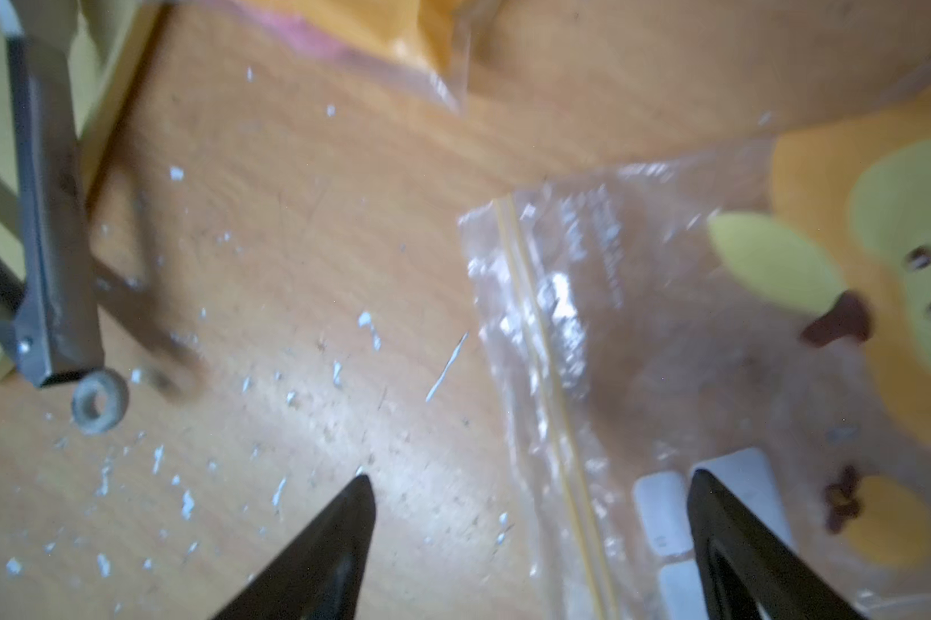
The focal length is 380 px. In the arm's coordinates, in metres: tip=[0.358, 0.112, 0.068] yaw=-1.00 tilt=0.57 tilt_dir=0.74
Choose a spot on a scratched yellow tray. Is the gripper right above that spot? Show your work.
Scratched yellow tray: pixel (115, 21)
Spot straight below the gripper: (539, 427)
Offset right in the image ~ -0.212 m
Offset up in the image ~ 0.174 m
Image right, in the arm's axes = (cos(yaw), sin(yaw)) = (cos(-1.00), sin(-1.00)) = (0.540, -0.841)
Image up, in the arm's axes = (-sin(yaw), cos(yaw)) = (0.841, 0.540)
Move = offset right * image right + offset up * image up = -0.212 * (0.540, -0.841) + 0.174 * (0.841, 0.540) = (0.032, 0.272) m
Target = tip + move = (0.358, 0.112) + (0.032, 0.272) = (0.390, 0.384) m
Distance to move = sqrt(0.032**2 + 0.272**2) = 0.274 m
Lined up (within 0.02 m)? 0.274 >= 0.02, so no
